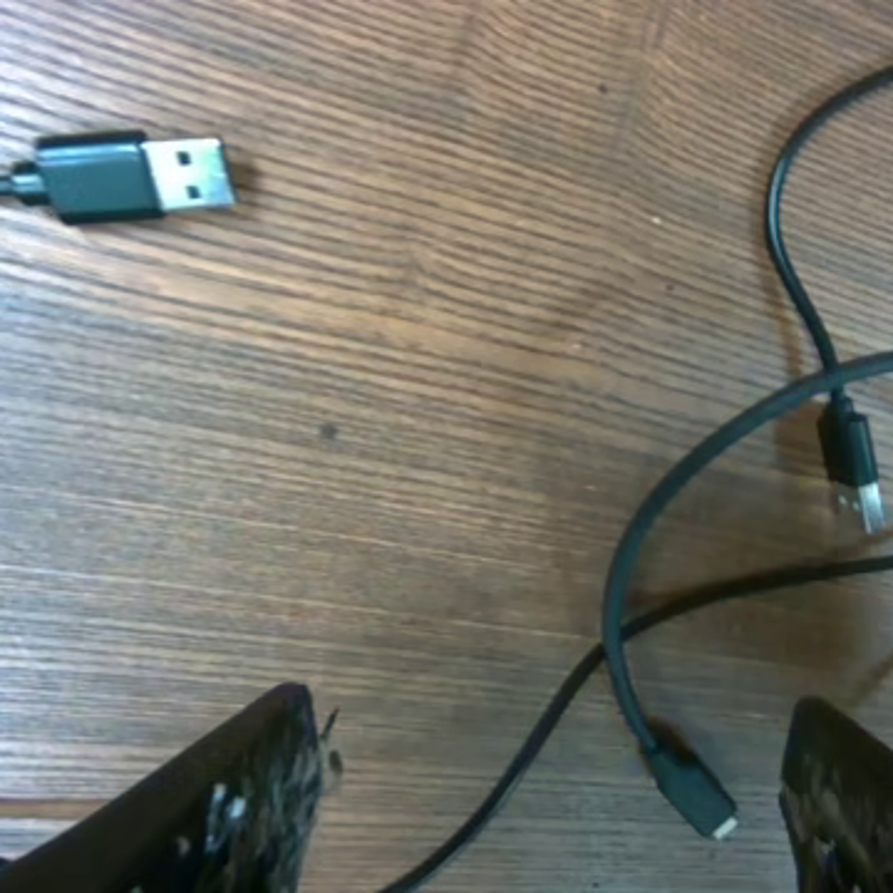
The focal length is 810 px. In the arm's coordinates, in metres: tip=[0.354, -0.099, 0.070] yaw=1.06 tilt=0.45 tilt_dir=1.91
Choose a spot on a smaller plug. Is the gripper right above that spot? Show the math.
Smaller plug: at (852, 467)
Where the gripper would land: (440, 555)
Error right in the picture ~ 0.101 m
Error up in the picture ~ 0.016 m
Picture right, in the arm's axes = (cos(yaw), sin(yaw)) = (cos(1.06), sin(1.06)) = (0.489, 0.872)
Picture up, in the arm's axes = (-sin(yaw), cos(yaw)) = (-0.872, 0.489)
Move = error right * picture right + error up * picture up = 0.101 * (0.489, 0.872) + 0.016 * (-0.872, 0.489) = (0.035, 0.096) m
Target = tip + move = (0.354, -0.099) + (0.035, 0.096) = (0.389, -0.003) m
Length of the move = sqrt(0.035**2 + 0.096**2) = 0.102 m
Lined up (within 0.02 m)? 0.102 >= 0.02, so no
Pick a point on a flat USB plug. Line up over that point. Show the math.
Flat USB plug: at (137, 177)
Where the gripper would land: (440, 555)
Error right in the picture ~ -0.054 m
Error up in the picture ~ 0.074 m
Picture right, in the arm's axes = (cos(yaw), sin(yaw)) = (cos(1.06), sin(1.06)) = (0.489, 0.872)
Picture up, in the arm's axes = (-sin(yaw), cos(yaw)) = (-0.872, 0.489)
Move = error right * picture right + error up * picture up = -0.054 * (0.489, 0.872) + 0.074 * (-0.872, 0.489) = (-0.091, -0.011) m
Target = tip + move = (0.354, -0.099) + (-0.091, -0.011) = (0.263, -0.110) m
Length of the move = sqrt((-0.091)**2 + (-0.011)**2) = 0.092 m
Lined up before the move (within 0.02 m)? 0.092 >= 0.02, so no
